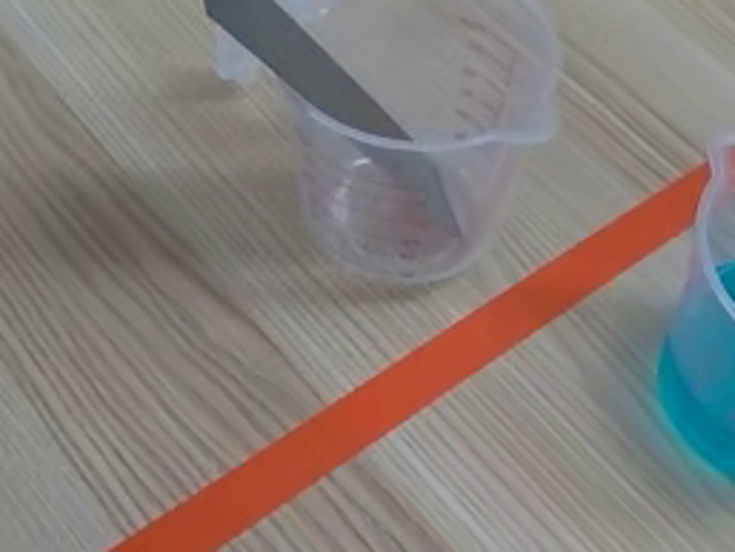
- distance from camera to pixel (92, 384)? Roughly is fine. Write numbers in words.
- thirty-eight centimetres
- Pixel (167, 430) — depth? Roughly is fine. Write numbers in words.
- thirty-seven centimetres
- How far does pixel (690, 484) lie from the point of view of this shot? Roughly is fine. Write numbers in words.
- thirty-seven centimetres
